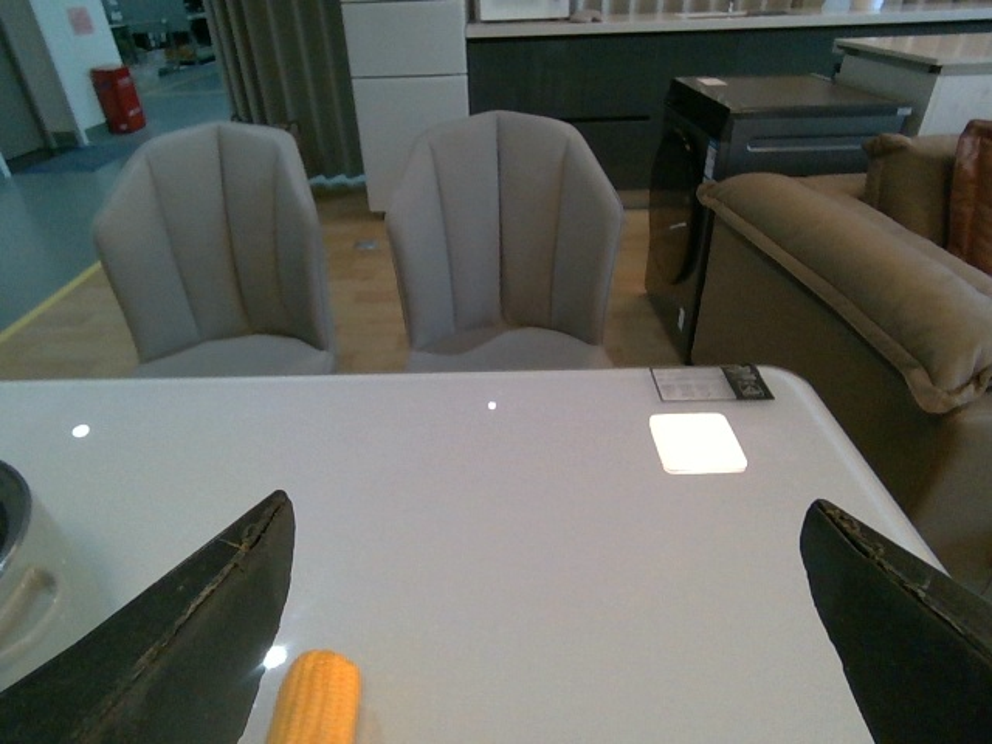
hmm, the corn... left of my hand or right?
left

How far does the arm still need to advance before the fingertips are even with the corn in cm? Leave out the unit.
16.0

